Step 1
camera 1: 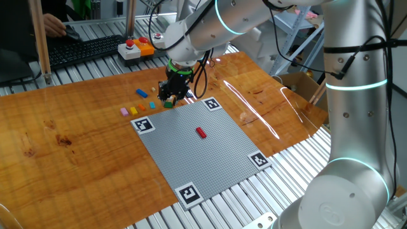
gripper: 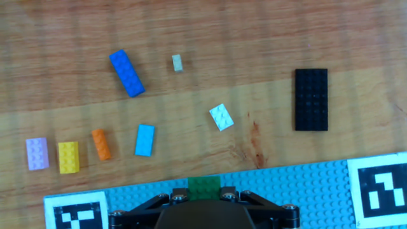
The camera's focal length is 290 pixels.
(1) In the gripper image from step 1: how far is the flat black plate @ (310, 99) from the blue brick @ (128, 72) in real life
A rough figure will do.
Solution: 18 centimeters
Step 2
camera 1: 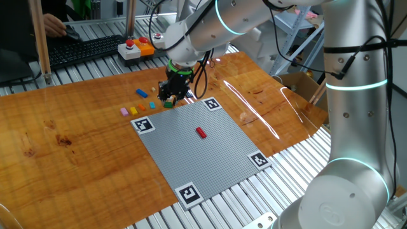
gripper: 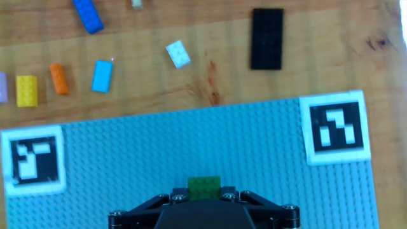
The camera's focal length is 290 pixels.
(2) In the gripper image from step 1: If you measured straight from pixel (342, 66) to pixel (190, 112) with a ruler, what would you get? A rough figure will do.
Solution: 16 centimeters
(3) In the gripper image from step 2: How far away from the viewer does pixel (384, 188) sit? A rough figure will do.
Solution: 29 centimeters
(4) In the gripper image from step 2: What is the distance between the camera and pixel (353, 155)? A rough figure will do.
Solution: 29 centimeters
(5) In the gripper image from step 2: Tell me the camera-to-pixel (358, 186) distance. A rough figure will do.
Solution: 29 centimeters
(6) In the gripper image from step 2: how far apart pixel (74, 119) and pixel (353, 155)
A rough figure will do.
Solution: 29 centimeters
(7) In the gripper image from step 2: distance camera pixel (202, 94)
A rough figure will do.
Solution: 30 centimeters
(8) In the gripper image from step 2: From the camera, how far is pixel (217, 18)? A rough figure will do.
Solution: 30 centimeters
